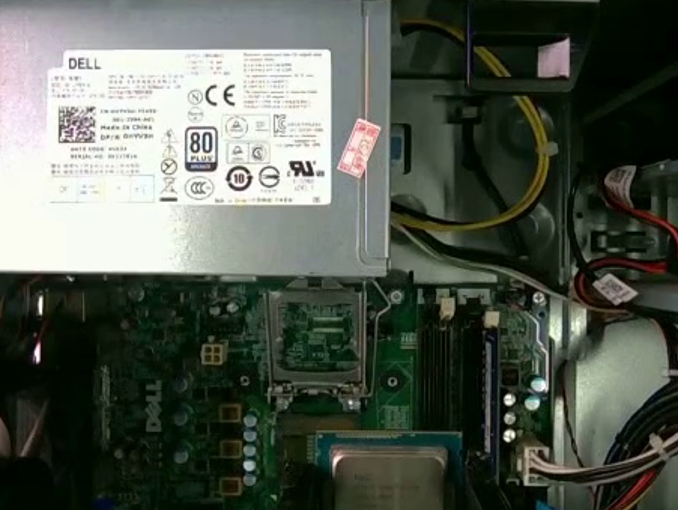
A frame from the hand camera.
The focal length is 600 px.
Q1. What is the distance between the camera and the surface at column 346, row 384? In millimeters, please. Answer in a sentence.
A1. Relative to the camera, the surface at column 346, row 384 sits at a depth of 298mm.

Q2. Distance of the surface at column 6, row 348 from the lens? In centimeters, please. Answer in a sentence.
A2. The surface at column 6, row 348 appears at a camera distance of 24.1cm.

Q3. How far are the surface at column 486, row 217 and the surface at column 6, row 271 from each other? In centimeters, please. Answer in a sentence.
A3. The distance of the surface at column 486, row 217 from the surface at column 6, row 271 is about 22.7cm.

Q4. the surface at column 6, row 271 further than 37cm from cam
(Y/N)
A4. N.

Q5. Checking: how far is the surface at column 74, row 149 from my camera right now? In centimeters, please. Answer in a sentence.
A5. Along the camera's viewing axis, the surface at column 74, row 149 is 16.3cm out.

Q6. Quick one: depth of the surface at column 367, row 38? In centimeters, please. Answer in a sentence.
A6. The camera is separated from the surface at column 367, row 38 by 16.2cm.

